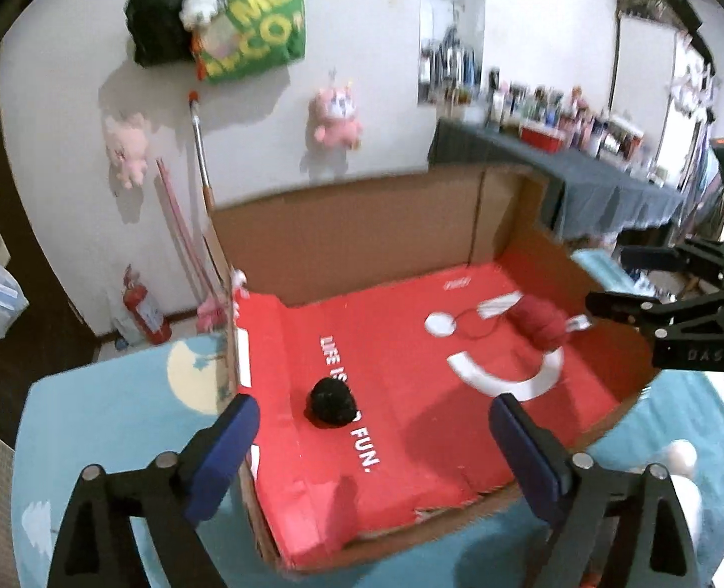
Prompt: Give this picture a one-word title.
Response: Playbox

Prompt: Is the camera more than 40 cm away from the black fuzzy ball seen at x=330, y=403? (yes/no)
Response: no

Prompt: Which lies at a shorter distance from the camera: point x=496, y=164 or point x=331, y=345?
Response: point x=331, y=345

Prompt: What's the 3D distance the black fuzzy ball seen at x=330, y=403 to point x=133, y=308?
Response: 128.2 cm

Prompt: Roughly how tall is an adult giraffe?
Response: About 4.5 to 5.5 metres

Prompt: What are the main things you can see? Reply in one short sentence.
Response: I can see a cardboard box, two fuzzy balls, pink plush toys, hanging bags, a fire extinguisher and a cluttered table.

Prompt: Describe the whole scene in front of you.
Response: An open cardboard box lined with red printed material sits on a light blue patterned surface, with a dark fuzzy ball and a red fuzzy ball inside it. Pink plush toys and bags hang on the white wall behind, near a fire extinguisher. A cluttered table with a dark cloth stands in the back right, and black gripper parts show at the edges of the view.

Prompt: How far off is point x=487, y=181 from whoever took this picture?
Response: 30.7 cm

